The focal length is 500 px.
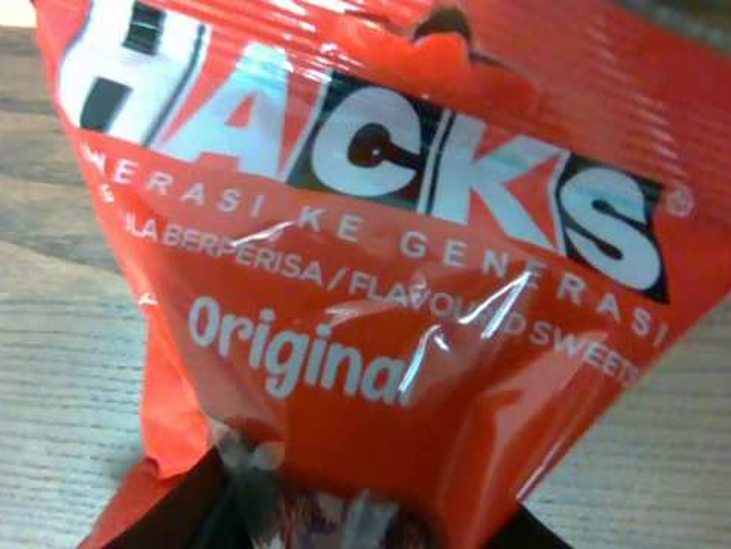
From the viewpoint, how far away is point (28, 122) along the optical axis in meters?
0.102

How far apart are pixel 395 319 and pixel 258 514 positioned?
0.111ft

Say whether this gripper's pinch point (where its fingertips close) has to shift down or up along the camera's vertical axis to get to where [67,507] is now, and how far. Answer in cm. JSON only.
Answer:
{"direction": "down", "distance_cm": 2.9}

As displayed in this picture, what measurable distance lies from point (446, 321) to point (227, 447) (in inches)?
1.42

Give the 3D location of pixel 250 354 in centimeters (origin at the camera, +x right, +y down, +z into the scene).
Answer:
(-1.6, 1.1, 6.8)

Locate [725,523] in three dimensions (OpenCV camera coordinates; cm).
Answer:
(8.1, 5.6, 11.5)

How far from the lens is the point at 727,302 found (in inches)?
4.05

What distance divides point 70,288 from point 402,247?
0.276ft

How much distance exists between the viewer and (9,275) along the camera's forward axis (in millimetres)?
112

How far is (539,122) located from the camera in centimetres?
9.1

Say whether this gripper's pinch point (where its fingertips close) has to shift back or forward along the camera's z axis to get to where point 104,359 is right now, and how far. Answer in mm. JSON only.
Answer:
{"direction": "forward", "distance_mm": 21}

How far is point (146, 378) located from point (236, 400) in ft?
0.194

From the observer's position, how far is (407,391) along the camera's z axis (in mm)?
69

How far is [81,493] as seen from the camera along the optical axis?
0.126 meters

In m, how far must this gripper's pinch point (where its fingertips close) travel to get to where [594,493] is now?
0.065

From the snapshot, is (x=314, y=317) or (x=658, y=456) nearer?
(x=314, y=317)

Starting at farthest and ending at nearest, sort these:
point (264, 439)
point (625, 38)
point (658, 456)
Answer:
point (658, 456), point (625, 38), point (264, 439)

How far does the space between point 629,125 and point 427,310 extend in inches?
2.16

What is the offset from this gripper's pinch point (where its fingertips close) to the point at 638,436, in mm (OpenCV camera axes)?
(66, 2, 16)

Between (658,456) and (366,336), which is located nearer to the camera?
(366,336)

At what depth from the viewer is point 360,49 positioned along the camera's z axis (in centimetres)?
8.8

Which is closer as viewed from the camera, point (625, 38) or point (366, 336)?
point (366, 336)

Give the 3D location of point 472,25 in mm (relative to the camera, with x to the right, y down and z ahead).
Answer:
(19, -45, 89)

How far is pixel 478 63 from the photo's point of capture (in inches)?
3.53

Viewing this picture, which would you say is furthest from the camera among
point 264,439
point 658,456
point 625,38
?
point 658,456

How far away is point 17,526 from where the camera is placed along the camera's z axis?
13.1cm
